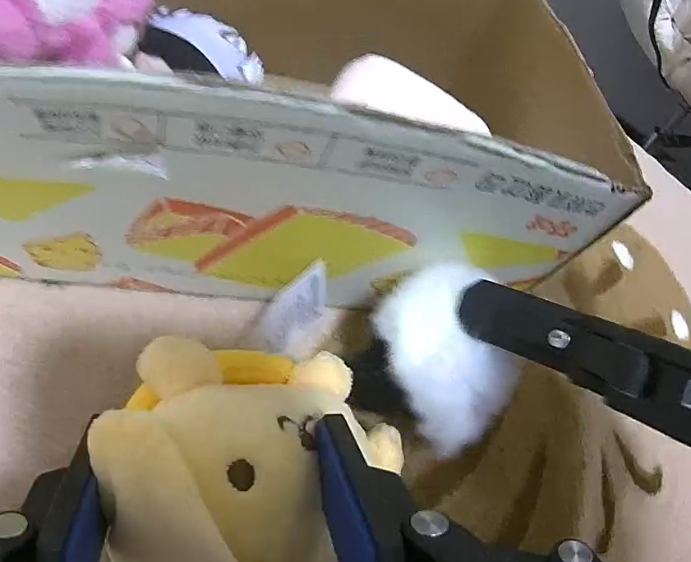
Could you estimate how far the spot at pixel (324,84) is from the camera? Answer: Maybe 0.274 m.
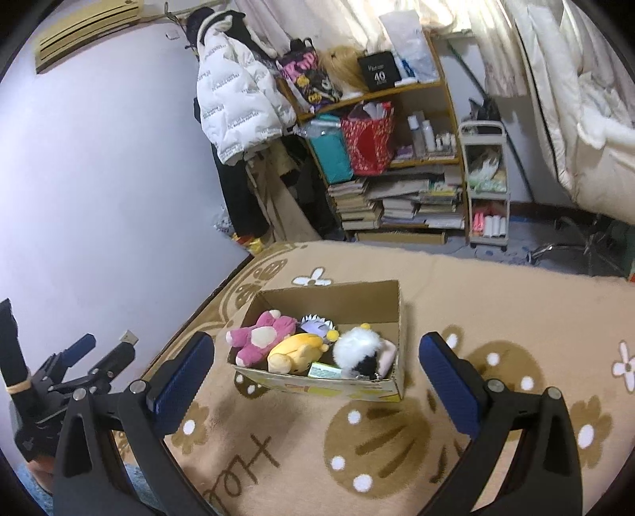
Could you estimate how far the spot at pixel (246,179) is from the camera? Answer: Maybe 1.145 m.
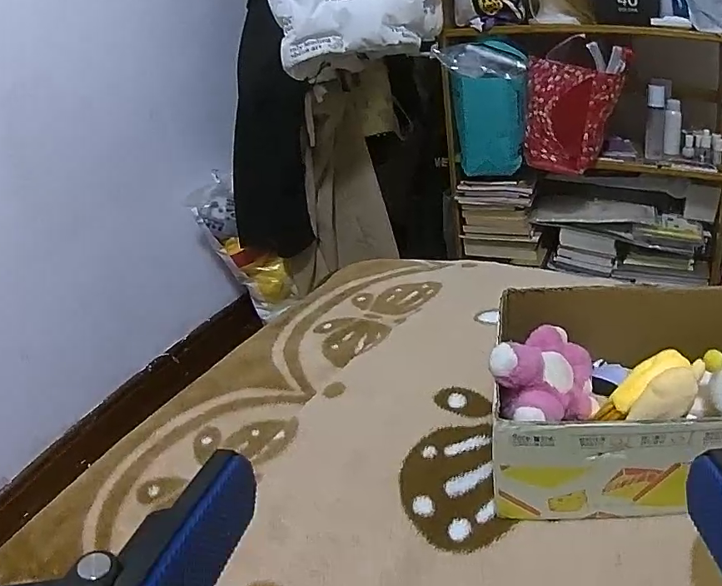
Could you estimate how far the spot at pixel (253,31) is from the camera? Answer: Maybe 1.082 m.
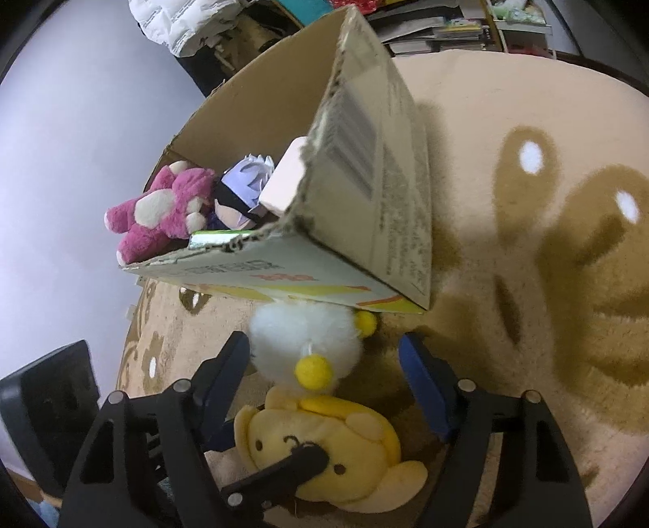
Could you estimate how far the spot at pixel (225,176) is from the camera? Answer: Maybe 0.205 m.
